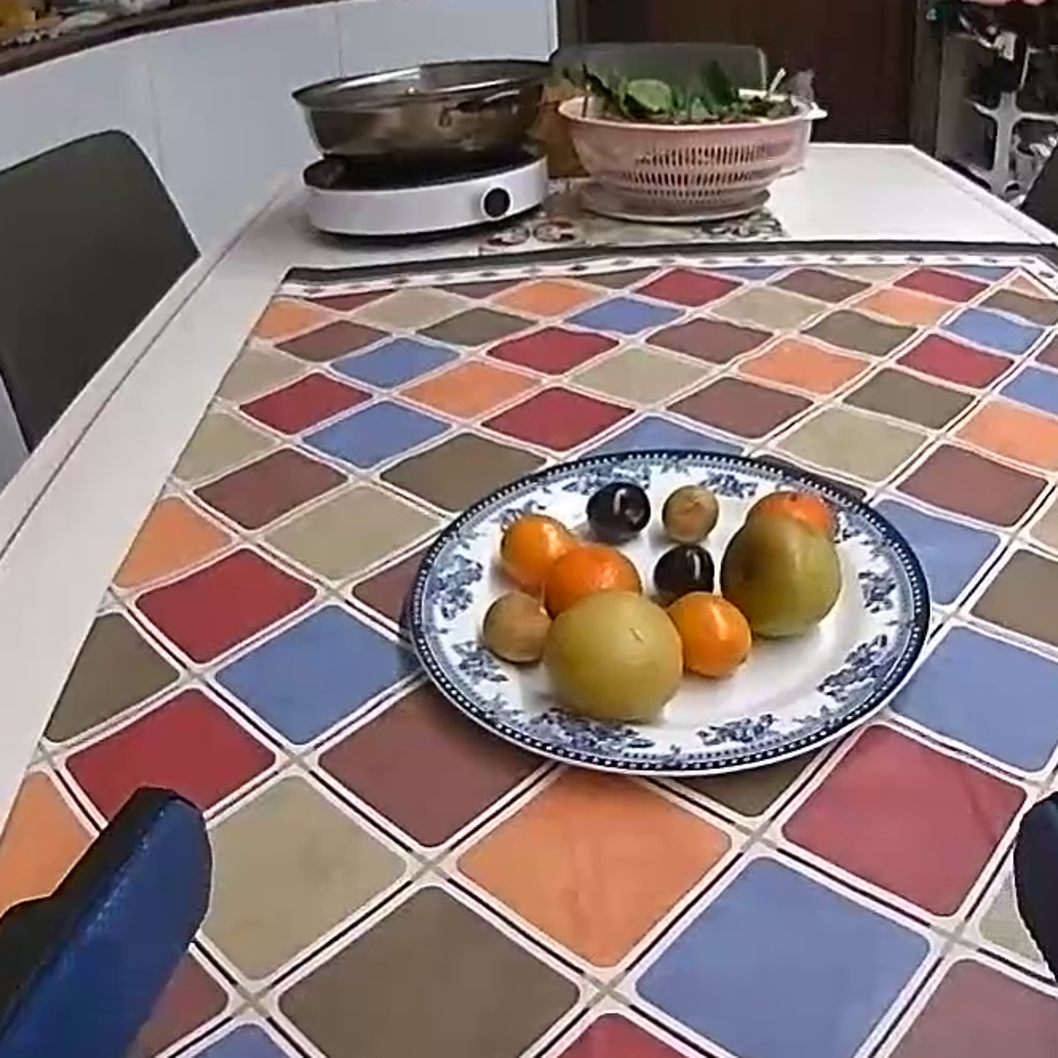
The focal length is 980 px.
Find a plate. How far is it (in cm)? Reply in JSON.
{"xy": [804, 691], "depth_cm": 36.6}
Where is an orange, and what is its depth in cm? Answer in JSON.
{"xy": [592, 568], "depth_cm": 39.0}
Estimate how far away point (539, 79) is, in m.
0.869
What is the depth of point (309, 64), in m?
1.853
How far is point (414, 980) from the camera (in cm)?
27.0
